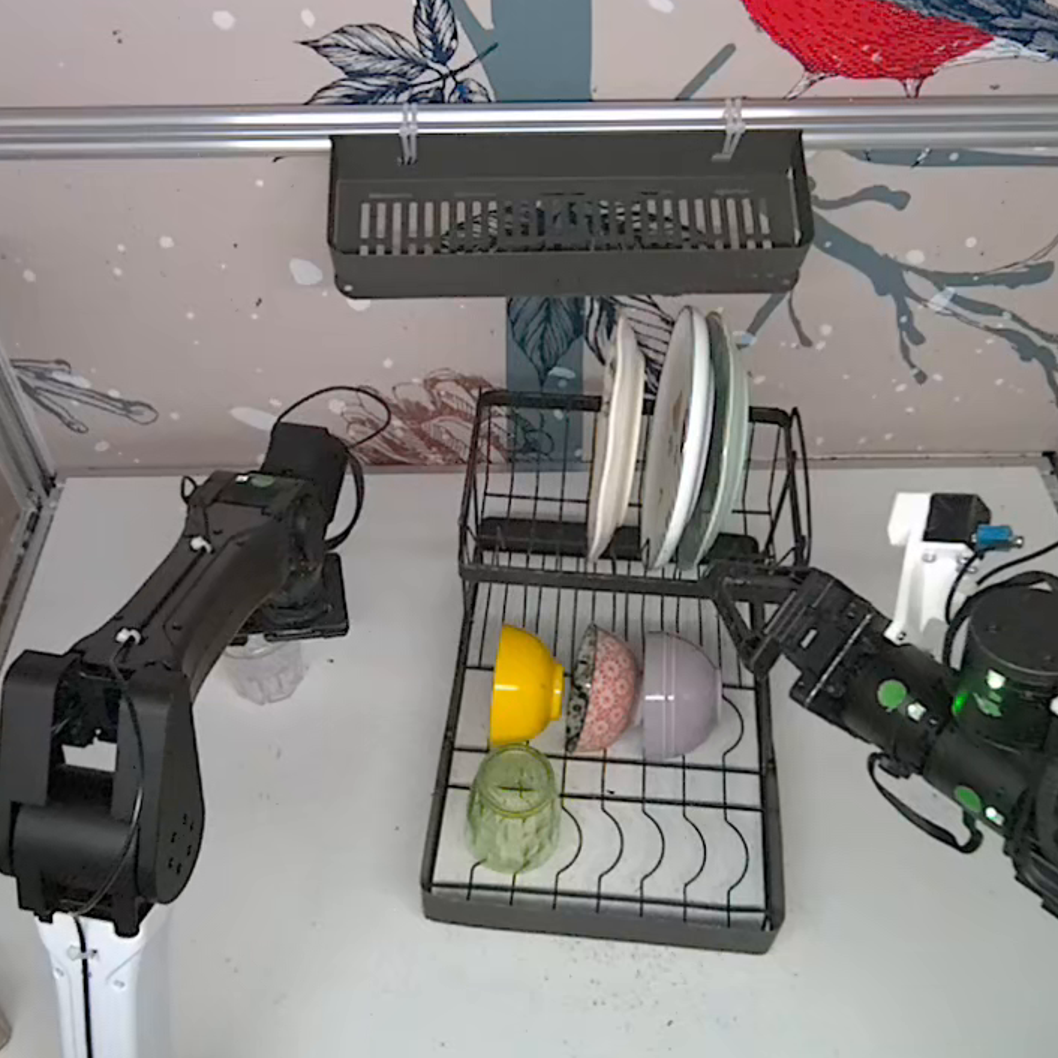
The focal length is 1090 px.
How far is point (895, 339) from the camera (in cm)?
116.3
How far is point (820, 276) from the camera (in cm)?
107.8
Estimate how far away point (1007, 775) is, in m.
0.53
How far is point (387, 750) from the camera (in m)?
1.01
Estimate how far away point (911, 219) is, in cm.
104.4
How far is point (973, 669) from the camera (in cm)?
49.7
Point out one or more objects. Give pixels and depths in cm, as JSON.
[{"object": "cream white plate", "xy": [618, 438], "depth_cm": 75.8}, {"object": "pale green plate", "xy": [730, 390], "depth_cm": 75.4}, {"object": "white plate blue rim", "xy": [684, 448], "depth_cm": 74.6}]
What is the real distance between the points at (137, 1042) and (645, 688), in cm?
47.9
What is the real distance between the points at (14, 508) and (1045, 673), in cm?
113.0
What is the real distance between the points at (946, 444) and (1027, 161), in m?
0.35
